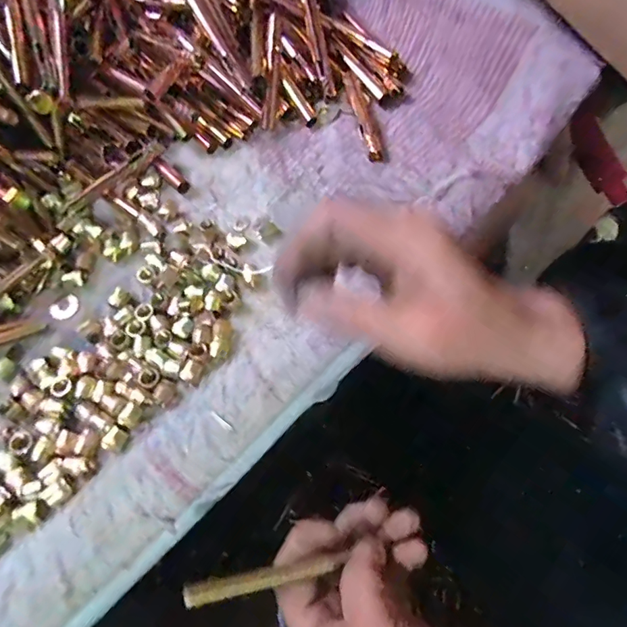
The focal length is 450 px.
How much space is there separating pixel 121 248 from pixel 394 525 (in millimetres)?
257

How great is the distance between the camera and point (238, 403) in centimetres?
26.4

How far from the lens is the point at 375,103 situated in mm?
360

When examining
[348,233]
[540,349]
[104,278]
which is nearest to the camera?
[348,233]

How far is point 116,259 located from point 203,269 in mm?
67

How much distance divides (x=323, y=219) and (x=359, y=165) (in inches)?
6.63

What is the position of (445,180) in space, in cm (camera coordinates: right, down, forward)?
(9.6, -9.7, 32.7)

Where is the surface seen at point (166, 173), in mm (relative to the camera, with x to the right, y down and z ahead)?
(-114, -108, 348)

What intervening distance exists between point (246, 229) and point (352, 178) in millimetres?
87

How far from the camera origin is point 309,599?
23.0 cm

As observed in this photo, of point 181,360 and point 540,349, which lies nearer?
point 540,349

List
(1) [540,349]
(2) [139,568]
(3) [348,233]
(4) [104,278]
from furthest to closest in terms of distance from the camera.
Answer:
1. (4) [104,278]
2. (2) [139,568]
3. (1) [540,349]
4. (3) [348,233]

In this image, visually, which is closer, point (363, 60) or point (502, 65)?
point (502, 65)

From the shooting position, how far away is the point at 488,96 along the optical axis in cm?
34.0

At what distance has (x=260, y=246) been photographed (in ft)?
1.062

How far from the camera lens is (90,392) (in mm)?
272

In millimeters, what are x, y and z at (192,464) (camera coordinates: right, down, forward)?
(-68, 85, 253)

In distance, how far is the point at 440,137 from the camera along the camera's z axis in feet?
1.133

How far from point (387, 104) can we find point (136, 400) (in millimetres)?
289

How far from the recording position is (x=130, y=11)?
36.2cm

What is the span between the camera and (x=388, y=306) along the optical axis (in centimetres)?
18.4

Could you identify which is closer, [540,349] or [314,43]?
[540,349]

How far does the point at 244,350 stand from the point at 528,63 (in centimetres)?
28.7
